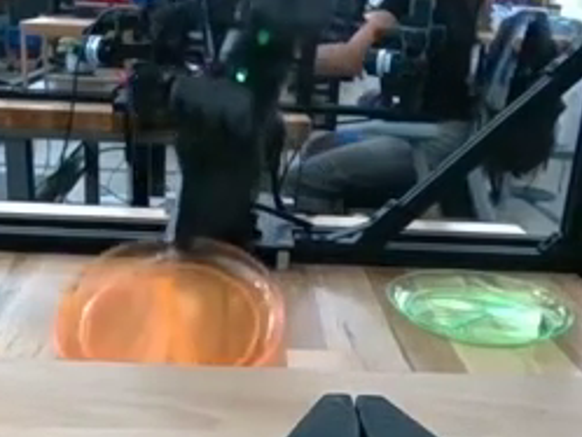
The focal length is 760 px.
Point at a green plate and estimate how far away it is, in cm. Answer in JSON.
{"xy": [492, 311], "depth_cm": 67.5}
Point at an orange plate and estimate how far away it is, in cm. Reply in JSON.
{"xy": [164, 304], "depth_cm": 55.3}
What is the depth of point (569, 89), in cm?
74.8
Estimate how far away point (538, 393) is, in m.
0.440
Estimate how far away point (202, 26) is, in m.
0.584
